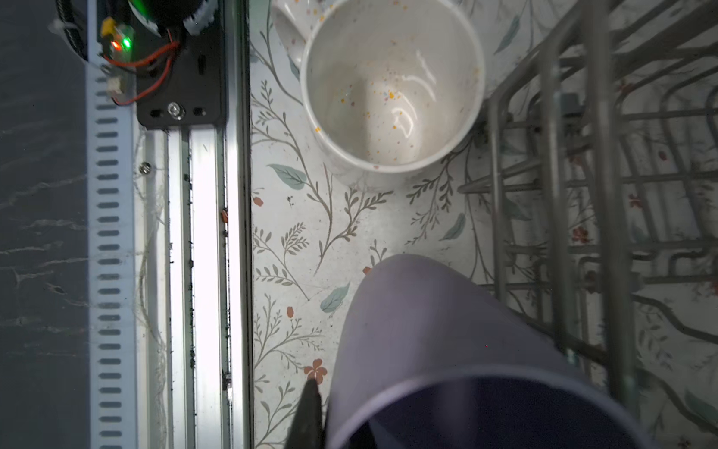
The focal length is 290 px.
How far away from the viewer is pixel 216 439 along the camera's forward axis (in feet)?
0.729

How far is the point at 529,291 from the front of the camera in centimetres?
24.2

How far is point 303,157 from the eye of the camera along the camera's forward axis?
233 millimetres

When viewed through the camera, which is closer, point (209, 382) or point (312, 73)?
point (312, 73)

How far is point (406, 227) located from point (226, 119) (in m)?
0.168

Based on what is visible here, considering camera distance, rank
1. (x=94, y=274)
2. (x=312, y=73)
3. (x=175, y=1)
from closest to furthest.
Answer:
(x=312, y=73)
(x=175, y=1)
(x=94, y=274)

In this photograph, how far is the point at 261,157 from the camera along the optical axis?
231 mm

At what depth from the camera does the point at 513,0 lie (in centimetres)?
24.9

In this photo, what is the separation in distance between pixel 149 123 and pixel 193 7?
8.9 centimetres

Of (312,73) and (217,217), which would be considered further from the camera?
(217,217)

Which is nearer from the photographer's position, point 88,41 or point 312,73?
point 312,73

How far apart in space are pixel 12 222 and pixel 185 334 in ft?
0.557

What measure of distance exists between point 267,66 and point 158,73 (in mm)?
87

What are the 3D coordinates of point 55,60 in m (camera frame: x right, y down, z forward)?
(-0.255, -0.129, 0.221)

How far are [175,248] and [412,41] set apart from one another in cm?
22.3

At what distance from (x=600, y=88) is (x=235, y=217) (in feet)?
0.724

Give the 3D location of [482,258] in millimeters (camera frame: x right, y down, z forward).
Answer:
(96, 25, 240)

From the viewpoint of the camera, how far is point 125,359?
21.7cm

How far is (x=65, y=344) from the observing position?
21.3cm

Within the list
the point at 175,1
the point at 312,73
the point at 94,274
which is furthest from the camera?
the point at 94,274

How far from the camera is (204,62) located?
225 mm

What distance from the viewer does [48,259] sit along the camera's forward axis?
21.4 centimetres

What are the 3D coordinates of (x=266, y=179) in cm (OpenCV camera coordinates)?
(-7.7, -3.5, 23.1)
